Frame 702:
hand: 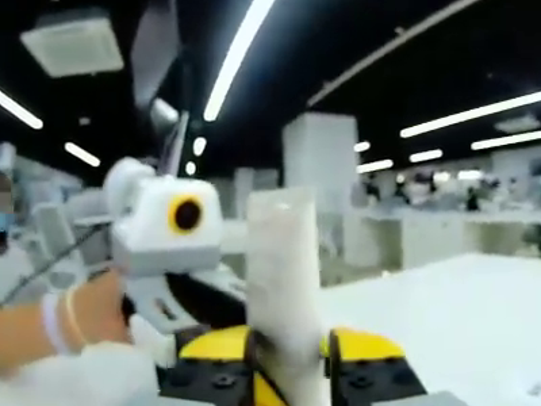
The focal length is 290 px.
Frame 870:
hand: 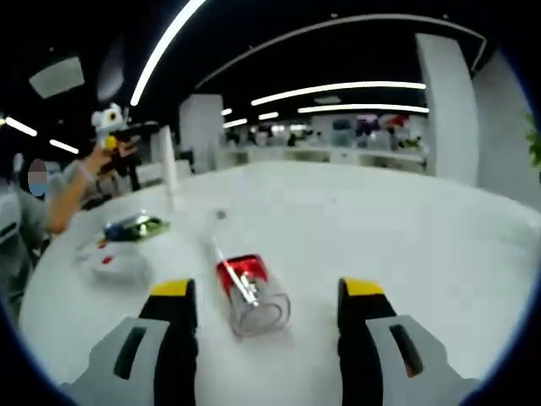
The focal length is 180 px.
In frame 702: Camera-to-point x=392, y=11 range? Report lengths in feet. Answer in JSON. {"estimate_ft": 7.5}
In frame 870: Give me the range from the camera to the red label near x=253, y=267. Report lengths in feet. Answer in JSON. {"estimate_ft": 0.4}
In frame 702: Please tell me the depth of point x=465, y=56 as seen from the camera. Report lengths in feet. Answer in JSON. {"estimate_ft": 8.7}
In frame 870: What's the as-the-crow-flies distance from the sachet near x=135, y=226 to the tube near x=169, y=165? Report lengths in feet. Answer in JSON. {"estimate_ft": 0.5}
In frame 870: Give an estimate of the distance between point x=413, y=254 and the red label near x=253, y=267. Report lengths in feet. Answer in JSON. {"estimate_ft": 0.6}
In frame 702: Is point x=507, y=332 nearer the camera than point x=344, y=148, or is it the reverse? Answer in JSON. {"estimate": "point x=507, y=332"}
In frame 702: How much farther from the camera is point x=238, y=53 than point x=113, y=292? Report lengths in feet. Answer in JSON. {"estimate_ft": 8.5}
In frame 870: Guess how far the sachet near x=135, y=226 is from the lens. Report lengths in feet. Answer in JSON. {"estimate_ft": 0.9}
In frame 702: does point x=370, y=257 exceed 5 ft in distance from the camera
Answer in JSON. {"estimate": true}
